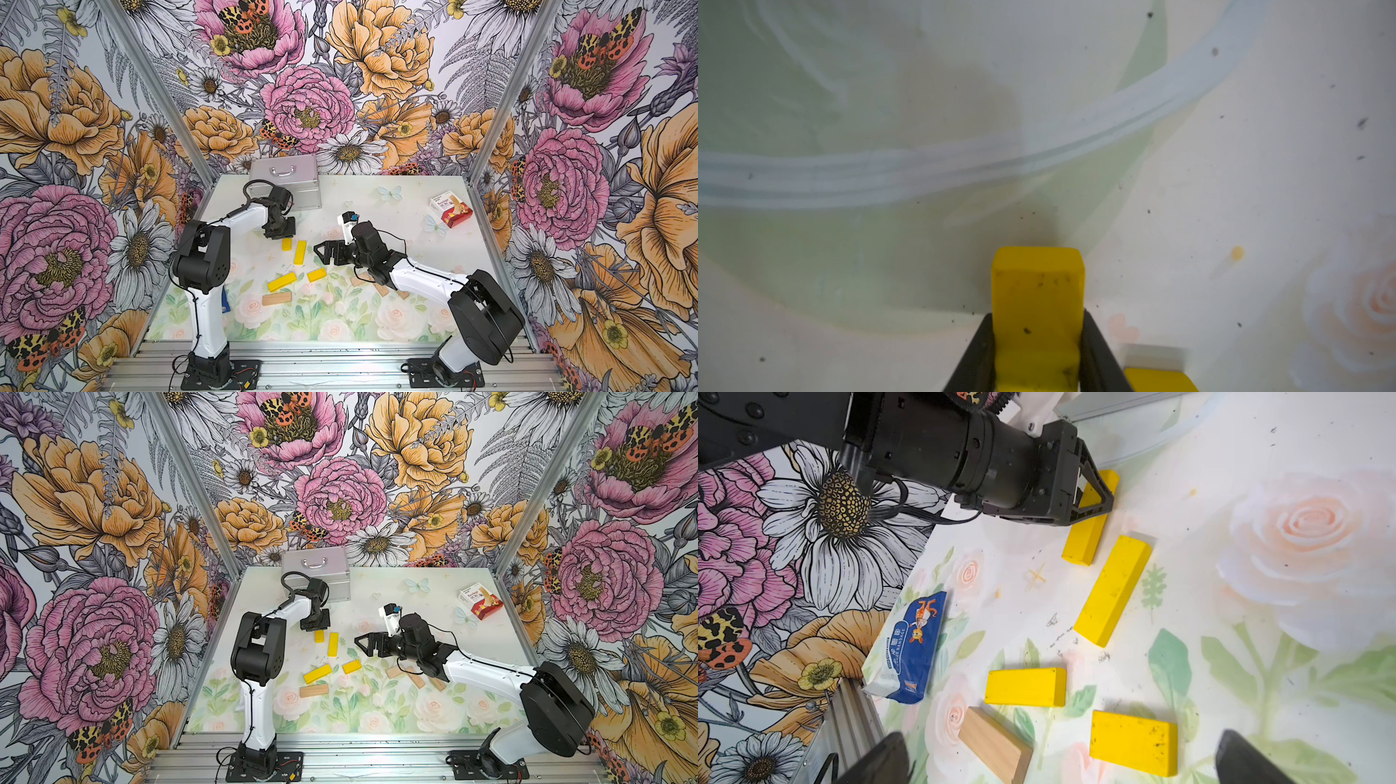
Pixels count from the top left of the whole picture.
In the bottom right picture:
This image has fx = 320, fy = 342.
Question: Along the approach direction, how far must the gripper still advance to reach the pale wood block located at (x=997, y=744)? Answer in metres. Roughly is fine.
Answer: 0.13 m in the pointing direction.

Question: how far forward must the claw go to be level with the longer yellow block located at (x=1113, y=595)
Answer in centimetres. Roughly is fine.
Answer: About 17 cm, forward only.

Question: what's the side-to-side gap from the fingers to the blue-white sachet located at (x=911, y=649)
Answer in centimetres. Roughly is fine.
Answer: Something like 20 cm left.

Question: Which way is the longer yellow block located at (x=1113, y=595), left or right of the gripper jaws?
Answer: That's right.

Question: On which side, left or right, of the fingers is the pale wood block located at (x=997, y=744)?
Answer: I'm going with left.

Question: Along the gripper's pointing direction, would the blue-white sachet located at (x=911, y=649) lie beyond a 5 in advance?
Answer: yep

